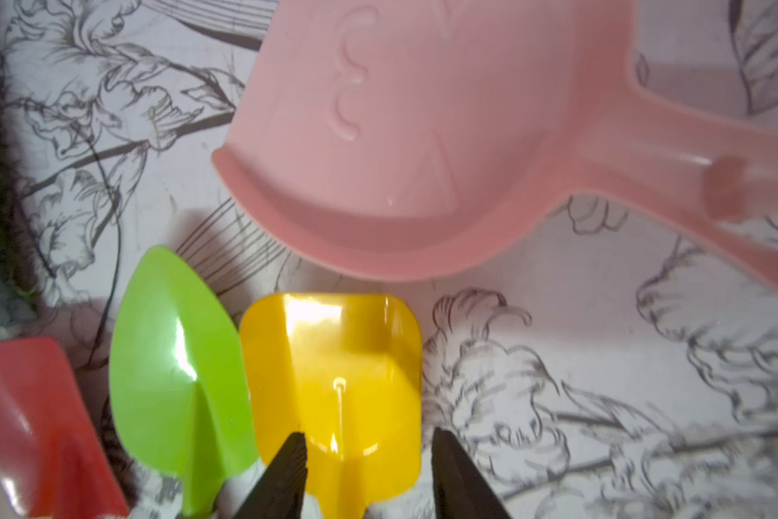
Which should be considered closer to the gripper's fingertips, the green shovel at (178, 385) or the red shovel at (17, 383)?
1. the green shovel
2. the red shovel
1.
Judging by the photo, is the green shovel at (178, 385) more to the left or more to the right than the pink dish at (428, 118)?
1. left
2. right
1.
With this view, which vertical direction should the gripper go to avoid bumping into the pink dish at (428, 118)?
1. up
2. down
2.
